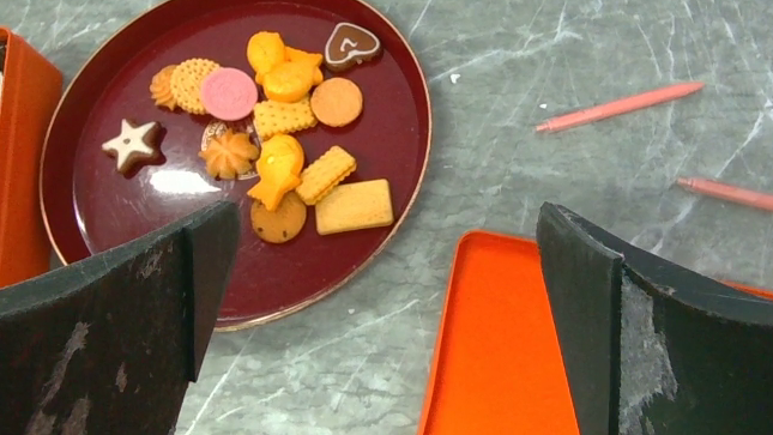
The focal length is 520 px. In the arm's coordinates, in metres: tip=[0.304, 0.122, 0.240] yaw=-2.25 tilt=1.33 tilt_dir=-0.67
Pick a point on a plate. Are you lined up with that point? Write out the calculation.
Plate: pixel (387, 140)
Spot straight below the gripper: (424, 327)
Gap right in the image ≈ -0.027 m
Gap up in the image ≈ 0.140 m
Image right, in the arm's axes = (cos(yaw), sin(yaw)) = (cos(-2.25), sin(-2.25)) = (-0.628, -0.778)
Image up, in the arm's axes = (-sin(yaw), cos(yaw)) = (0.778, -0.628)
Move = gap right × image right + gap up × image up = -0.027 × (-0.628, -0.778) + 0.140 × (0.778, -0.628) = (0.126, -0.067) m
Target = tip + move = (0.304, 0.122) + (0.126, -0.067) = (0.430, 0.055) m
Distance to move = √(0.126² + (-0.067)²) = 0.143 m
Lined up (within 0.02 m)? 0.143 ≥ 0.02, so no
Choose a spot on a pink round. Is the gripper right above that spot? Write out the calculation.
Pink round: pixel (229, 92)
Spot straight below the gripper: (424, 327)
Gap right in the image ≈ -0.154 m
Gap up in the image ≈ 0.179 m
Image right, in the arm's axes = (cos(yaw), sin(yaw)) = (cos(-2.25), sin(-2.25)) = (-0.628, -0.778)
Image up, in the arm's axes = (-sin(yaw), cos(yaw)) = (0.778, -0.628)
Move = gap right × image right + gap up × image up = -0.154 × (-0.628, -0.778) + 0.179 × (0.778, -0.628) = (0.236, 0.007) m
Target = tip + move = (0.304, 0.122) + (0.236, 0.007) = (0.540, 0.129) m
Distance to move = √(0.236² + 0.007²) = 0.236 m
Lined up (within 0.02 m)? 0.236 ≥ 0.02, so no
